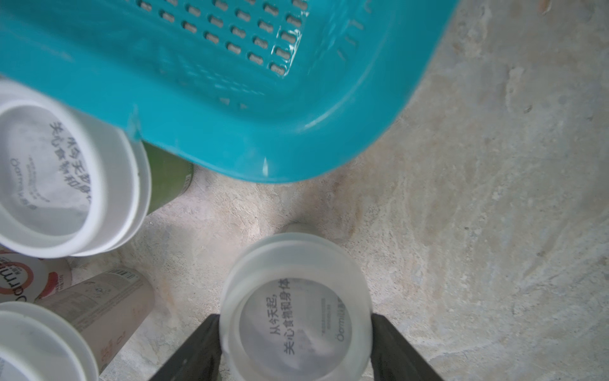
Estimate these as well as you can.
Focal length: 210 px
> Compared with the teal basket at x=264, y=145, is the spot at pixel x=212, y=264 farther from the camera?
Yes
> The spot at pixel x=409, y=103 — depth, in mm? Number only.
139
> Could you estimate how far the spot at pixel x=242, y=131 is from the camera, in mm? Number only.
46
